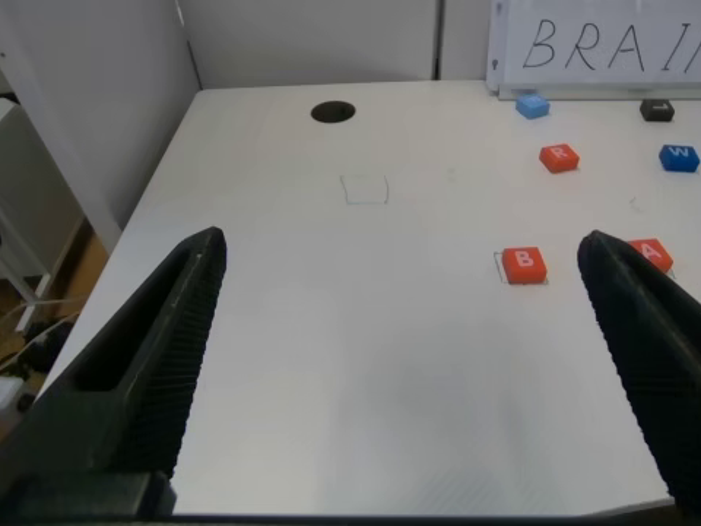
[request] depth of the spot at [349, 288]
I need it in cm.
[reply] 40.5
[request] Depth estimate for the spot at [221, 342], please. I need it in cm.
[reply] 37.2
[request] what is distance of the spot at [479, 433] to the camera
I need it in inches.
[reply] 12.1
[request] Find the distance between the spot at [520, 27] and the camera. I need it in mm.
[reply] 588
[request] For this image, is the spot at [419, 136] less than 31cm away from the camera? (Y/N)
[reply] N
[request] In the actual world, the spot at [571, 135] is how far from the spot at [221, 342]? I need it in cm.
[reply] 45.8
